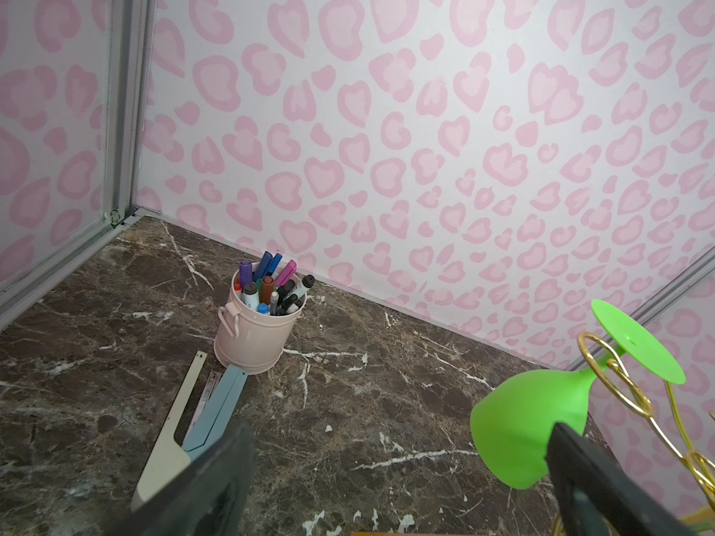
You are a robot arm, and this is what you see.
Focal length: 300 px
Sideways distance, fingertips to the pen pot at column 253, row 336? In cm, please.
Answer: Left 18.0 cm
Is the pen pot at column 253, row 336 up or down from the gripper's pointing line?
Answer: Down
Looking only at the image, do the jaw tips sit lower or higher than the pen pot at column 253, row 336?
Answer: Lower
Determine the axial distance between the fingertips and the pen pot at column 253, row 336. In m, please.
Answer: 0.233 m
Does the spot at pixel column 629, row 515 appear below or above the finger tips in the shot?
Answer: Below
